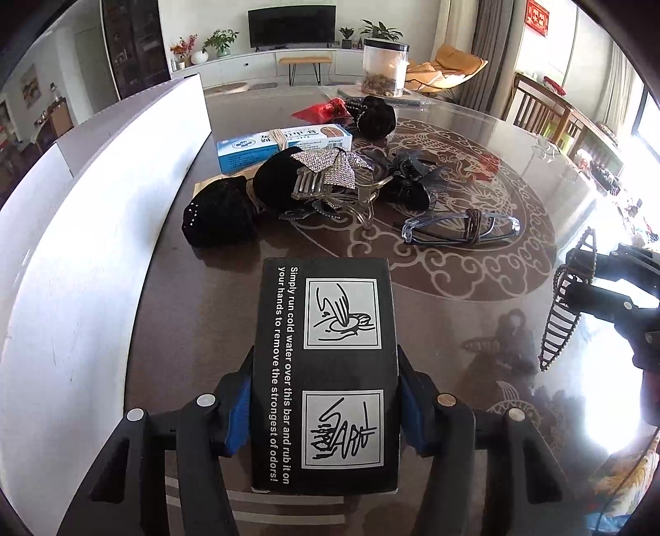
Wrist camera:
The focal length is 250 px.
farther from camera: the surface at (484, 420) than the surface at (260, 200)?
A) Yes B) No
B
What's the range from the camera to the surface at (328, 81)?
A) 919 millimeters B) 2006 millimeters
B
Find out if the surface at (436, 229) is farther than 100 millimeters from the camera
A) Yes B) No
A
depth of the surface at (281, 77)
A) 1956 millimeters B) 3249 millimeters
A
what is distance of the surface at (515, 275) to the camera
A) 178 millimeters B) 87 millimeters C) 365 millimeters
A
